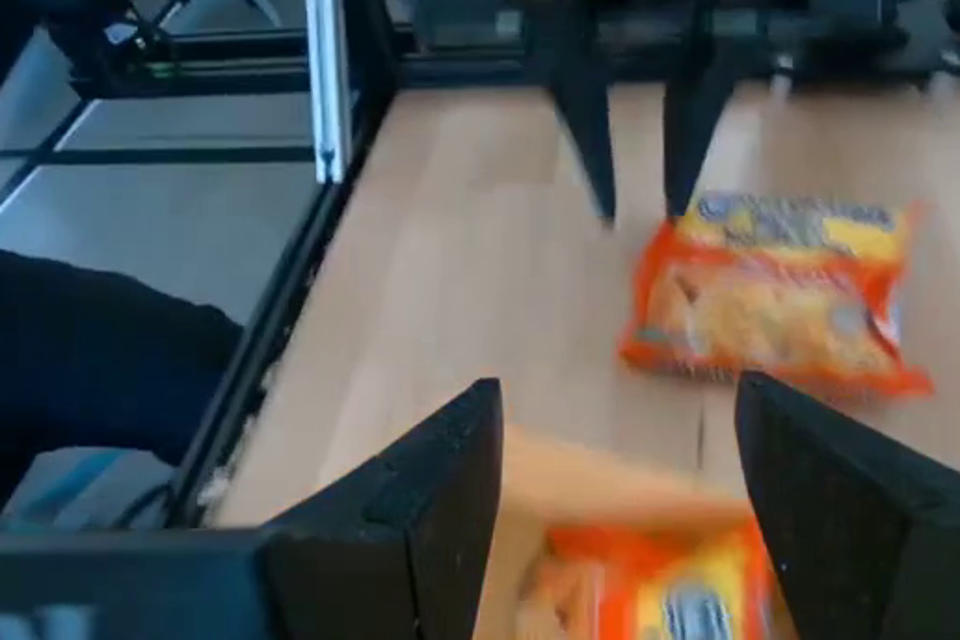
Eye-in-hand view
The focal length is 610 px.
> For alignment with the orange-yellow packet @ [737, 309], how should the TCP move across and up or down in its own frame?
right by 0.08 meters / down by 0.05 meters
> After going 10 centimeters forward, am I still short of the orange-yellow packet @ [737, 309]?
yes
